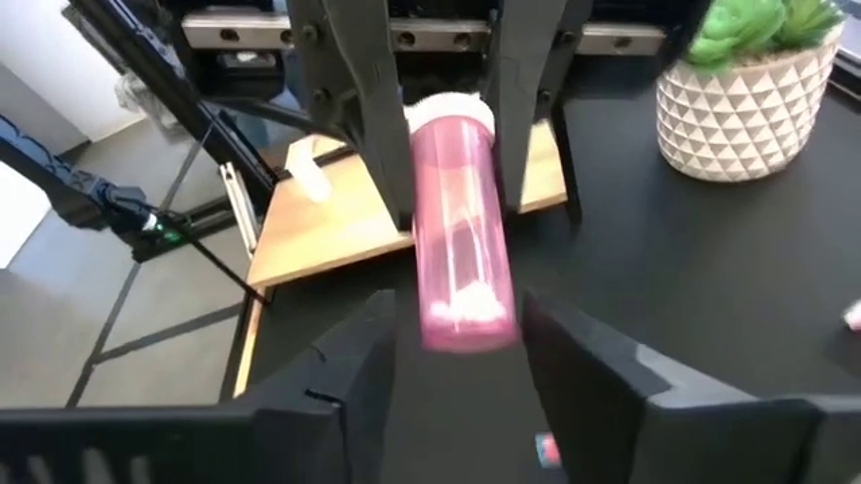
If the robot picked up the white cap at pixel (x=444, y=105), which way would it have to carry it in the image to reach the pink bottle, down or up?

Down

Would moving the gripper ahead by 0.066 metres carry its fingertips past the white cap at pixel (x=444, y=105)?

Yep

